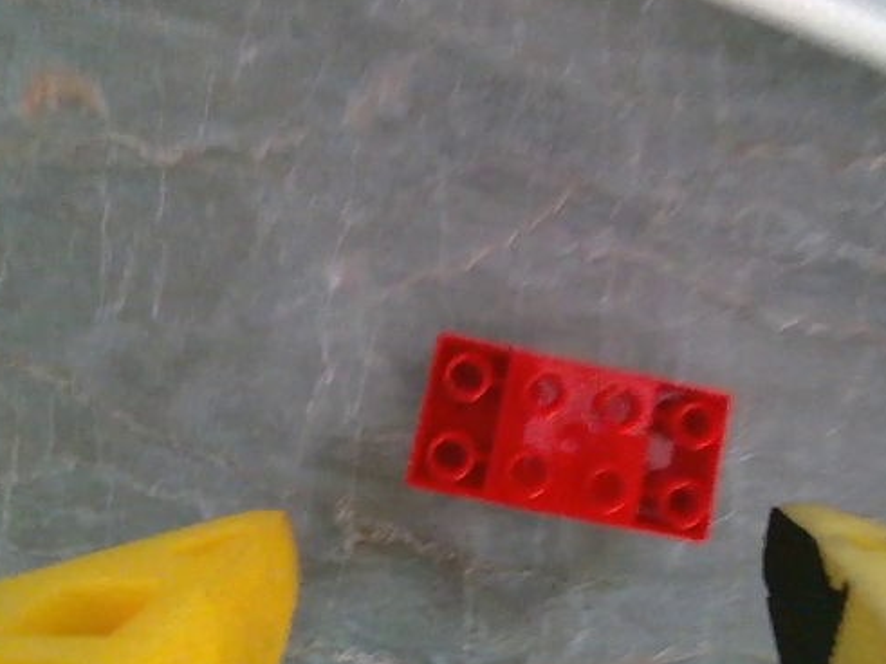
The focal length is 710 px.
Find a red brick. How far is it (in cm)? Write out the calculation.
Pixel: (571, 435)
Edge pixels: (424, 408), (718, 470)
Span in the image = √((718 − 424)² + (470 − 408)²) = 300 px
Physical span ≈ 6.2 cm
Depth = focal length × physical span ÷ span in the image = 710 × 6.2 ÷ 300 = 14.7 cm
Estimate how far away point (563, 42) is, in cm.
17.7
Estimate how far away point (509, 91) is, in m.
0.17
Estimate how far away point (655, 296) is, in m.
0.17
